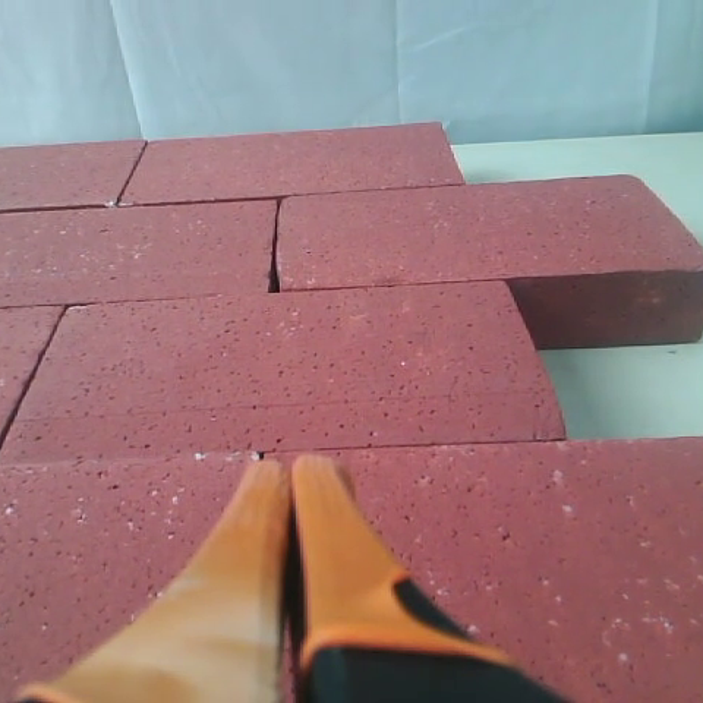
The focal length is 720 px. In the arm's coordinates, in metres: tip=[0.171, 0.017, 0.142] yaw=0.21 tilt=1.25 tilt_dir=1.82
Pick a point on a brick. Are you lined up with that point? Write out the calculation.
Brick: at (535, 571)
Where the gripper would land if lowered vertically: below the picture
Gap right in the picture ≈ 0.069 m
Gap up in the picture ≈ 0.062 m
Picture right, in the arm's axes = (cos(yaw), sin(yaw)) = (cos(0.21), sin(0.21)) = (0.978, 0.208)
Picture up, in the arm's axes = (-sin(yaw), cos(yaw)) = (-0.208, 0.978)
Move = gap right × picture right + gap up × picture up = 0.069 × (0.978, 0.208) + 0.062 × (-0.208, 0.978) = (0.055, 0.075) m
New position = tip + move = (0.171, 0.017) + (0.055, 0.075) = (0.226, 0.092) m
Distance to move = √(0.055² + 0.075²) = 0.093 m
Lined up (within 0.02 m)? 0.093 ≥ 0.02, so no
